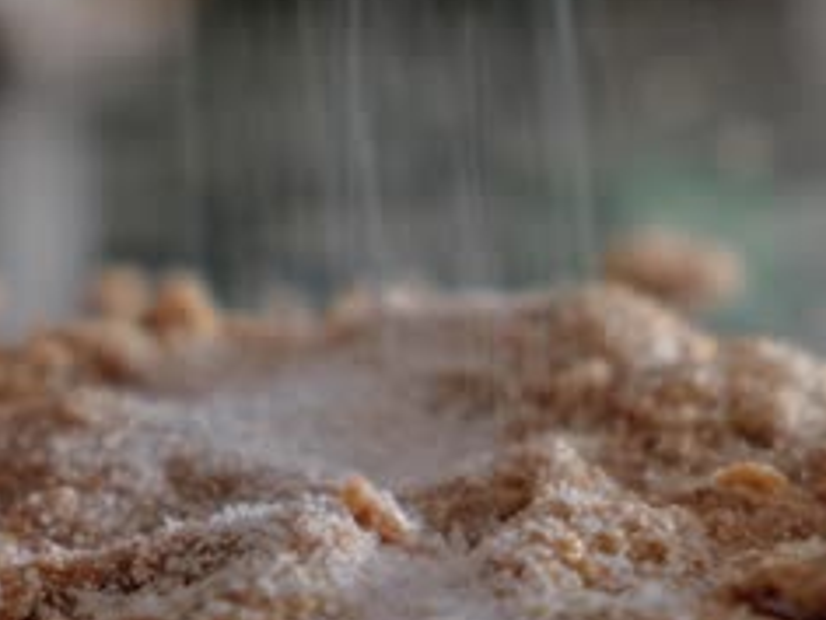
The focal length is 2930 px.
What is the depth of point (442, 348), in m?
0.289
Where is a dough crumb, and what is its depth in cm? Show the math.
Position in the image: (677, 267)
Opposite edges: (603, 257), (743, 281)
Span in pixels = sqrt((743 - 603)^2 + (281 - 257)^2) = 142 px
Physical span: about 1.8 cm
Depth = focal length * physical span / span in pixels = 2930 * 1.8 / 142 = 37.1 cm
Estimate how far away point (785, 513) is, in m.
0.251
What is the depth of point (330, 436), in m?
0.278
